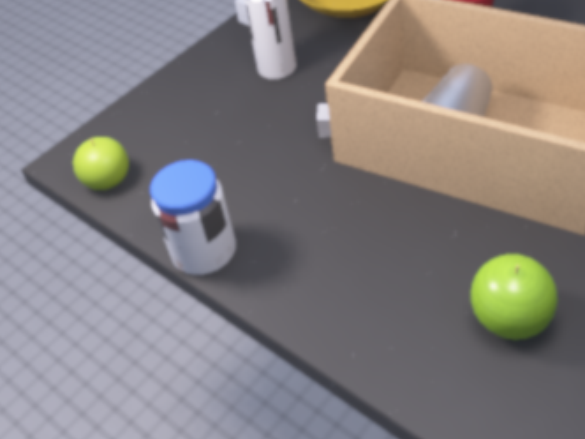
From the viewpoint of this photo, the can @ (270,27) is 99.9cm away.
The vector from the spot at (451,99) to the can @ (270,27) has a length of 26.9cm.
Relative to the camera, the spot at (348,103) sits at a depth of 86.5cm.
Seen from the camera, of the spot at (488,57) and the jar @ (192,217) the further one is the spot at (488,57).
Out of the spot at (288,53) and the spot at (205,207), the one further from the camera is the spot at (288,53).
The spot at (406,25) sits 98.9cm from the camera.
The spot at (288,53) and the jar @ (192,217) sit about 34.8cm from each other.
